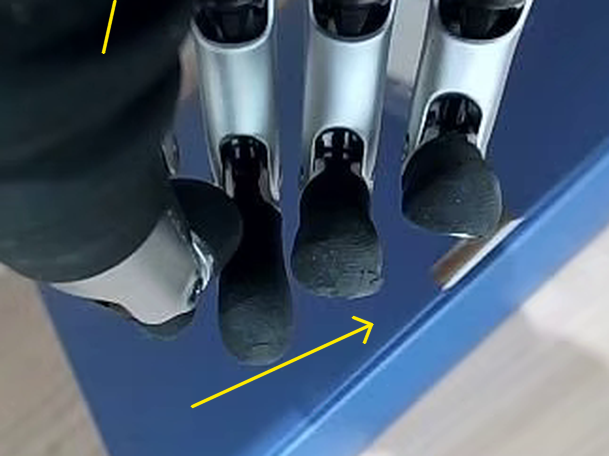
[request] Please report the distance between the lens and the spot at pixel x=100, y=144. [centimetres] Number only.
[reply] 6.0
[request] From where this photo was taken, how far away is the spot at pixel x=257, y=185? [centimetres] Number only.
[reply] 13.7
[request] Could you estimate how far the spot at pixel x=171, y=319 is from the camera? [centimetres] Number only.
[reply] 11.5
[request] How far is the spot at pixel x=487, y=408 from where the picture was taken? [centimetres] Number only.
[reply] 25.6
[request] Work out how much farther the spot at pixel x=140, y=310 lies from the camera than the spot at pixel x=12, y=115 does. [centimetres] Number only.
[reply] 5.4
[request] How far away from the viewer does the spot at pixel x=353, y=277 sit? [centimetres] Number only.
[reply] 12.7
